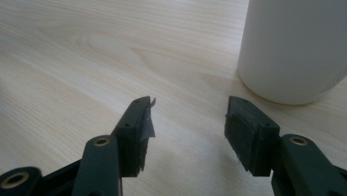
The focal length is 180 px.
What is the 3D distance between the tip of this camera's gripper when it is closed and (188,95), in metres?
0.04

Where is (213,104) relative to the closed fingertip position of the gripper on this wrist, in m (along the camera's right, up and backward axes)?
(0.023, 0.001, -0.031)

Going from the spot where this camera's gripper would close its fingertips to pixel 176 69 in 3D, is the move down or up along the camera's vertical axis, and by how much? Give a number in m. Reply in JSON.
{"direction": "up", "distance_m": 0.033}

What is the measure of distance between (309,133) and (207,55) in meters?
0.10

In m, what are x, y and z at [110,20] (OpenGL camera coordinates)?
(-0.083, 0.103, -0.232)

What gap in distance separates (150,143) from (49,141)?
0.273 ft

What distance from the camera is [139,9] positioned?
0.775ft

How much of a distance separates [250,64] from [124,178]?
11.7cm

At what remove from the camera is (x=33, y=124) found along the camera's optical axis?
0.15 meters

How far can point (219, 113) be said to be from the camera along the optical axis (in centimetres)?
13.8

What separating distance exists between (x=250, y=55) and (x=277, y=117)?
5.0 cm

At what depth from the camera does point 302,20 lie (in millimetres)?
80

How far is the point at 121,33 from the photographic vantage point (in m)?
0.21

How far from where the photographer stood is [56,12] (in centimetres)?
26.1

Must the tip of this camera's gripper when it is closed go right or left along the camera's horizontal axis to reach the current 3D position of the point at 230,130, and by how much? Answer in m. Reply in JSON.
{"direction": "right", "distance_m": 0.021}

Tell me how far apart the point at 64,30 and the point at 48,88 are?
99 millimetres

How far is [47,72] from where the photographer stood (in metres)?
0.19

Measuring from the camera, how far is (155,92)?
6.17 inches

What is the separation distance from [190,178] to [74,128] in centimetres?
10.2

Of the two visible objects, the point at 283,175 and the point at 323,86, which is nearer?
the point at 283,175

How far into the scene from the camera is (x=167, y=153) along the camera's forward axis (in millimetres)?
126

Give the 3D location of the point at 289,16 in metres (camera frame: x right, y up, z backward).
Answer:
(0.055, 0.039, -0.084)

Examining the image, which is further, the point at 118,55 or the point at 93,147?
the point at 118,55

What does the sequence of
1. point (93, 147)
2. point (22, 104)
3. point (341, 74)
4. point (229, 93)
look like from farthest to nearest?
1. point (22, 104)
2. point (229, 93)
3. point (341, 74)
4. point (93, 147)

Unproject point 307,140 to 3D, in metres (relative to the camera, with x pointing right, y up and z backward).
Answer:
(0.049, -0.016, -0.065)

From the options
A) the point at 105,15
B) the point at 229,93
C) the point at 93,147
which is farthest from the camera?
the point at 105,15

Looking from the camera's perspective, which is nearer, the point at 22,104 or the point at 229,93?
the point at 229,93
